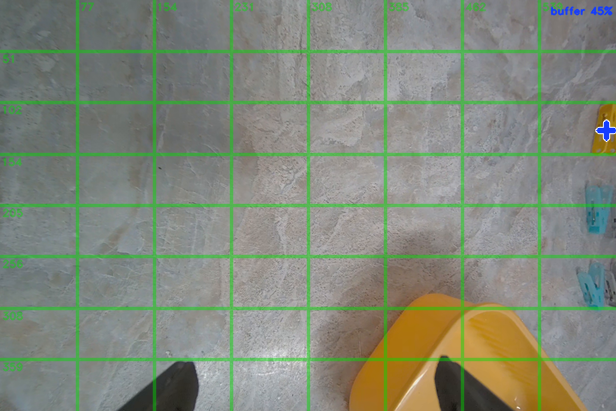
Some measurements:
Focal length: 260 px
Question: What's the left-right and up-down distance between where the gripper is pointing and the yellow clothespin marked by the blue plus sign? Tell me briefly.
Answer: 13.4 in to the right and 1.5 in up, roughly.

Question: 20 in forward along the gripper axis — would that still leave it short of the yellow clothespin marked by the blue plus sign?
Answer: no

